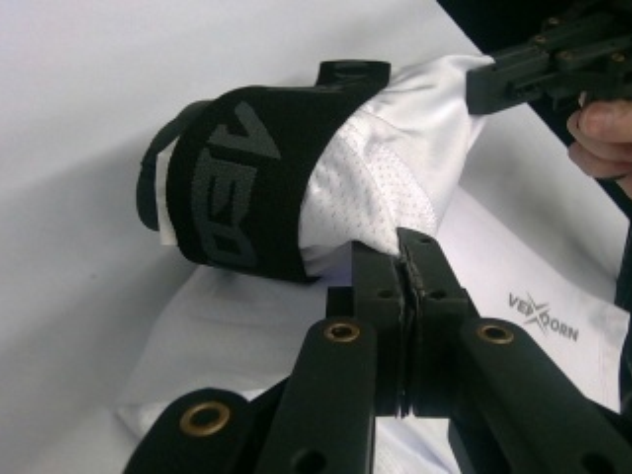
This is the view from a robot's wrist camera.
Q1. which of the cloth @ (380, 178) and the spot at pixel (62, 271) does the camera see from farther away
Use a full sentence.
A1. Looking at the cloth @ (380, 178) and the spot at pixel (62, 271), the one further back is the spot at pixel (62, 271).

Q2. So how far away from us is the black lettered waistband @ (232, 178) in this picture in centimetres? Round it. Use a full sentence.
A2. The distance between the lens and the black lettered waistband @ (232, 178) is 11 cm.

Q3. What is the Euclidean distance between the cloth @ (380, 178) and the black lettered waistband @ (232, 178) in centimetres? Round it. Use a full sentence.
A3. The straight-line distance between the cloth @ (380, 178) and the black lettered waistband @ (232, 178) is 4 cm.

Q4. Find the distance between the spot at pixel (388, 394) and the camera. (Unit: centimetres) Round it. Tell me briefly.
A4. The spot at pixel (388, 394) sits 8 cm from the camera.

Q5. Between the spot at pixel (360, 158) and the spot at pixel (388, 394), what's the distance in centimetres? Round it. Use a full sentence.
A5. In the real scene, the spot at pixel (360, 158) and the spot at pixel (388, 394) are separated by 6 cm, point to point.

